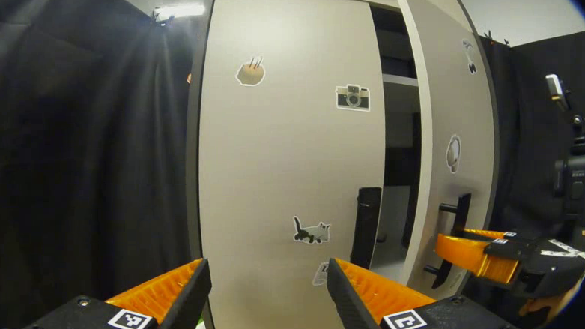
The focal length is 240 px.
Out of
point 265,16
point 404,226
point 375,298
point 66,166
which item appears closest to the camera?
point 375,298

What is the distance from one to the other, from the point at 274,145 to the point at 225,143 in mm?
62

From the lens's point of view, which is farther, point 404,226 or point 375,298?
point 404,226

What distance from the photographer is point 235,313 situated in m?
0.31

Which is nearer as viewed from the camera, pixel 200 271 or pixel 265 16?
pixel 200 271

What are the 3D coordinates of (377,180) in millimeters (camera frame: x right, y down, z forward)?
(118, 26, 314)

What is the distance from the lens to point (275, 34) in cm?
28.7

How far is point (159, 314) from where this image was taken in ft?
0.24

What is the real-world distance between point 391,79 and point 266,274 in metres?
0.40

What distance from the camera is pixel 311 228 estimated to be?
308mm

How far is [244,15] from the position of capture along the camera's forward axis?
28.0 centimetres

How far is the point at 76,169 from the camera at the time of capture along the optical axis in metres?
0.46

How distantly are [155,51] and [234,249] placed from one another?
859 millimetres

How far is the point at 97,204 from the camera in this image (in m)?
0.53

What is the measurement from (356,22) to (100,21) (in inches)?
29.27

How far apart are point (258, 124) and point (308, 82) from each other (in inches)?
3.60

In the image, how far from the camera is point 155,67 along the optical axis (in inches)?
28.24

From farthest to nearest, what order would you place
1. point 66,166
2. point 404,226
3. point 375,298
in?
1. point 404,226
2. point 66,166
3. point 375,298

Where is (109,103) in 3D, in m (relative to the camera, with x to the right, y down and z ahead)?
(-0.555, -0.210, 0.555)

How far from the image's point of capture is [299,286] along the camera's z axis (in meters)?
0.32

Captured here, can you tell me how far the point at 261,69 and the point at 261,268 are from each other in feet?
1.01

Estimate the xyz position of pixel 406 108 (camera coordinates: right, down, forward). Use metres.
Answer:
(0.287, -0.155, 0.535)

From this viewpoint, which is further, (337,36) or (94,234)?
(94,234)
